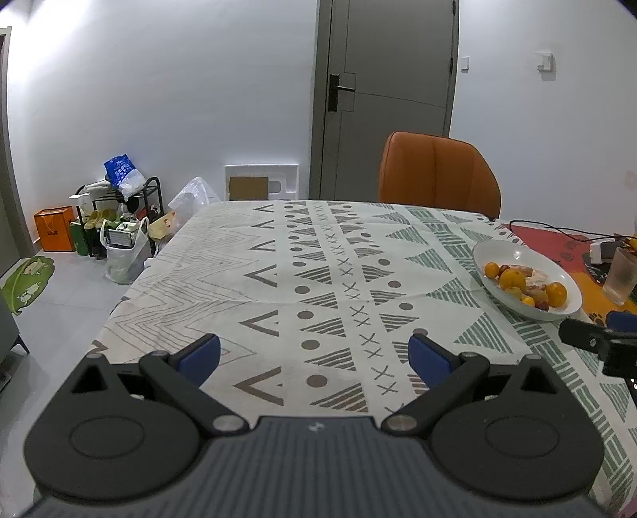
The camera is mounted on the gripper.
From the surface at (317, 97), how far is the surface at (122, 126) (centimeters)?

127.5 cm

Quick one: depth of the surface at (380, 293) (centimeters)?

37.2 cm

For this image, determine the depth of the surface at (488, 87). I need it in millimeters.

1157 mm

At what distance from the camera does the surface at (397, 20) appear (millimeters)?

1271 mm

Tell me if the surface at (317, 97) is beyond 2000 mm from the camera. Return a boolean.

false

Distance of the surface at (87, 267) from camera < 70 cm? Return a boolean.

false

